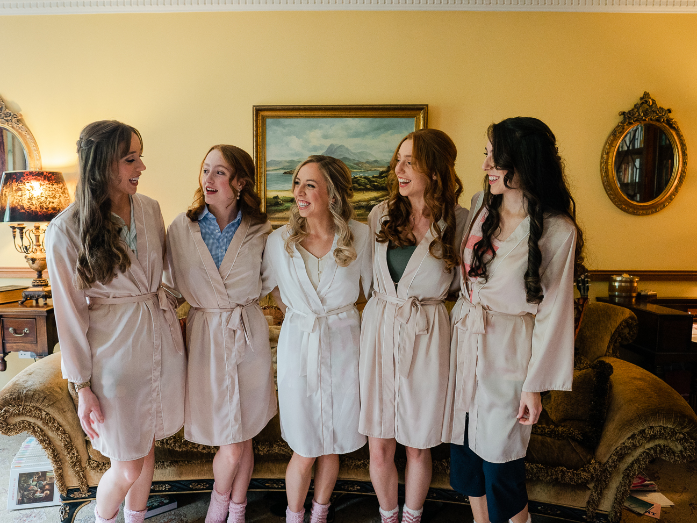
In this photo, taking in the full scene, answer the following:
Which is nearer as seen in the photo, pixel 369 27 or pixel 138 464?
pixel 138 464

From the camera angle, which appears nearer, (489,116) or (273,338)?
(273,338)

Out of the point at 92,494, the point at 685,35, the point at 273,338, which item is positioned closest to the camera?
the point at 92,494

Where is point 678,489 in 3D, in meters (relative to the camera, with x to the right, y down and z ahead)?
(1.74, 1.21, 2.55)

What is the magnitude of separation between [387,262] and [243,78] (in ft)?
7.21

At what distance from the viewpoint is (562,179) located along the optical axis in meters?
1.65

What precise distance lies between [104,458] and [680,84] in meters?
4.30

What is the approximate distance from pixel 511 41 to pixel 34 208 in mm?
3448

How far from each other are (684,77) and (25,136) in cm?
475

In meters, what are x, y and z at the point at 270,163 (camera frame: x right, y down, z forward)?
(-0.58, -0.71, 3.37)

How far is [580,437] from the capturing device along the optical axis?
6.77 feet

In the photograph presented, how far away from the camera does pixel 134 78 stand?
3.30 m

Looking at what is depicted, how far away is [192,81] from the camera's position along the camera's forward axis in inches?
130

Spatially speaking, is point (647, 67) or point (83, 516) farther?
point (647, 67)

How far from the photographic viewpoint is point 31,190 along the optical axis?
9.73ft

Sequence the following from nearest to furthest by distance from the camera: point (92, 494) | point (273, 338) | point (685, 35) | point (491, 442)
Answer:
point (491, 442)
point (92, 494)
point (273, 338)
point (685, 35)

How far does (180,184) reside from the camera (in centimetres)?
341

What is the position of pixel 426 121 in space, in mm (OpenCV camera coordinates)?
(543, -989, 3327)

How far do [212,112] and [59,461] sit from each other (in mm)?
2404

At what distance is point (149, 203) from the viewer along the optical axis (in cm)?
180

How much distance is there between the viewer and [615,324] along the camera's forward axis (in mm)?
2604

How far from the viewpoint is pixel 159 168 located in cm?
338

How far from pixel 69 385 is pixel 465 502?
184 cm
